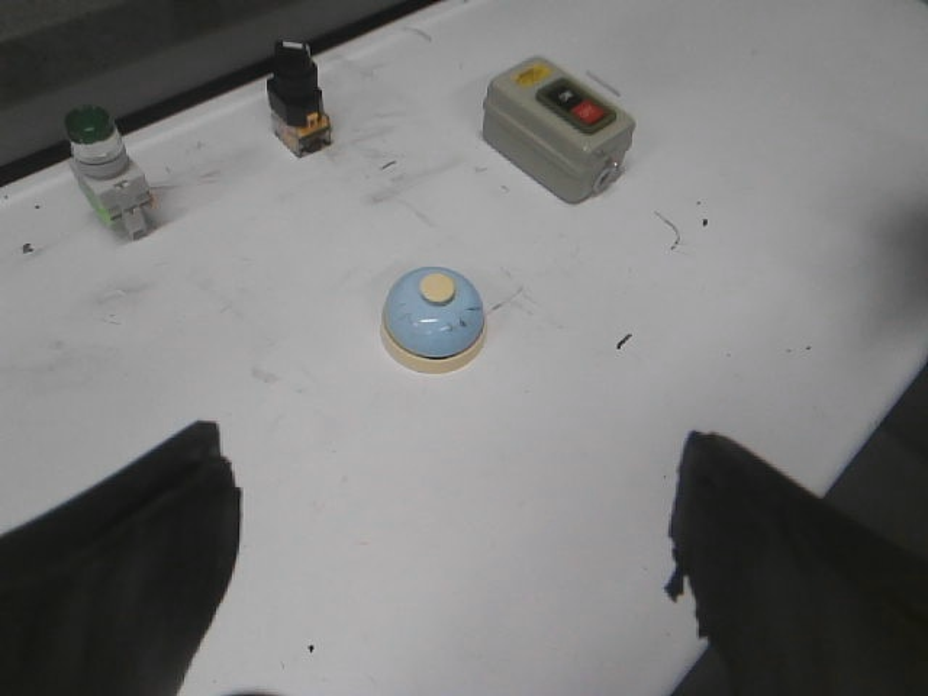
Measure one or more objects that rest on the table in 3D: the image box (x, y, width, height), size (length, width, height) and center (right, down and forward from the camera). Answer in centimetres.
- blue dome button: [381, 267, 103, 106]; [5.7, 4.5, 4.2]; [-1.7, -1.3, 41.0] cm

